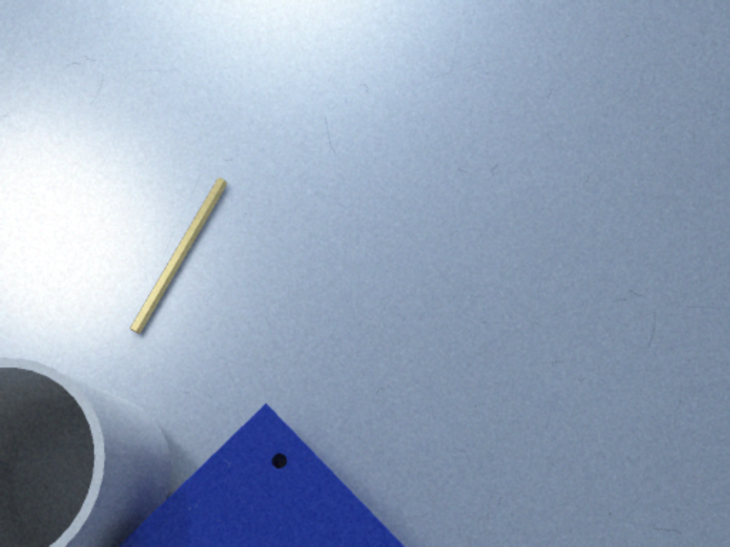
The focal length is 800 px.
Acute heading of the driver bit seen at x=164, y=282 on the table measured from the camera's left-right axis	64°
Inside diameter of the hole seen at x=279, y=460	0.5 cm
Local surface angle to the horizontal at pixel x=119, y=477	90°
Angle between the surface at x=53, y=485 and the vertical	90°
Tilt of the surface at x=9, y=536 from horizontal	90°
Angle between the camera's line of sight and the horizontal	74°
